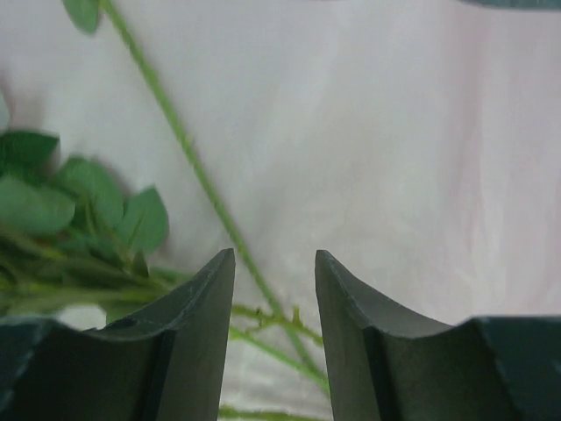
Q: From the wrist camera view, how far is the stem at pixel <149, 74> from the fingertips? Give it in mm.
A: approx. 141 mm
